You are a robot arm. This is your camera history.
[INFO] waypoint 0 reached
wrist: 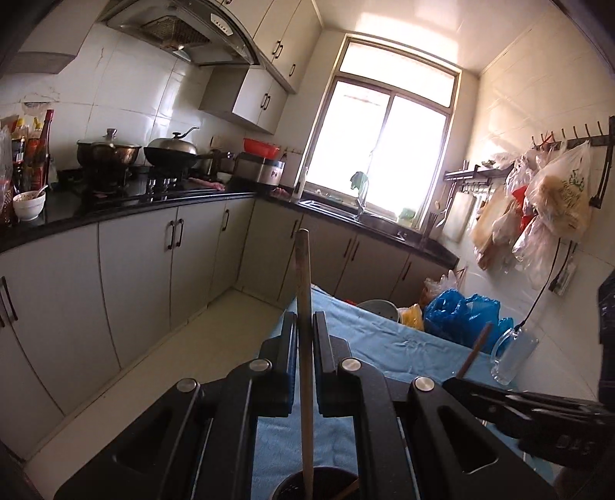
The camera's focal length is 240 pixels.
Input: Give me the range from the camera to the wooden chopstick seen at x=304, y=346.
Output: 11 cm.
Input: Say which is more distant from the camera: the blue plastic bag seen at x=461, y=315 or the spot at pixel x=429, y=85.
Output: The spot at pixel x=429, y=85.
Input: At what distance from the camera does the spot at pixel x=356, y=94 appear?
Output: 177 cm.
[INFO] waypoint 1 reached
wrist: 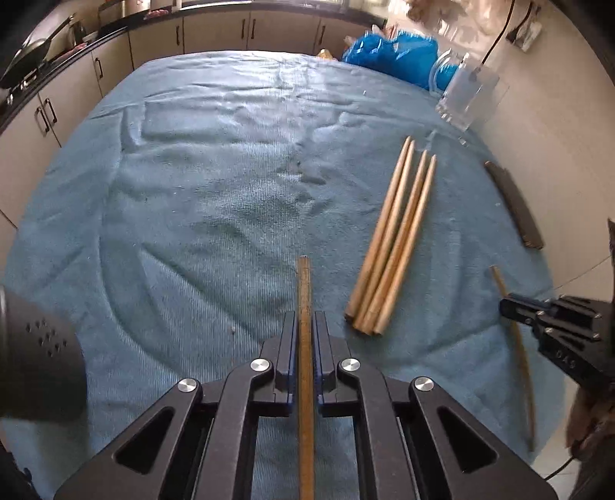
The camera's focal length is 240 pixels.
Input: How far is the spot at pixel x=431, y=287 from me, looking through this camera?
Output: 16 cm.
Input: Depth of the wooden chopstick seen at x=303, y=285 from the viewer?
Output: 14 cm.
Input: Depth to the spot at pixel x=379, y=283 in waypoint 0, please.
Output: 151 cm.
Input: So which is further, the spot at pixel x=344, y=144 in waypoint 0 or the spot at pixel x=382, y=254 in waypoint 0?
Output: The spot at pixel x=344, y=144 in waypoint 0.
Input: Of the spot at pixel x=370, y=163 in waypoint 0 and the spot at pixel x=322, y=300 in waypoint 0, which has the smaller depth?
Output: The spot at pixel x=322, y=300 in waypoint 0.
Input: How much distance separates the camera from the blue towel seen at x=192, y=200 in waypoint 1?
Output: 15 cm.
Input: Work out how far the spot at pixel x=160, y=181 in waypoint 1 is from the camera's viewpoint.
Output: 15 cm.
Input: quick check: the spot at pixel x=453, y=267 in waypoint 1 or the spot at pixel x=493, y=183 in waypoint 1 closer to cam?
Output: The spot at pixel x=453, y=267 in waypoint 1.
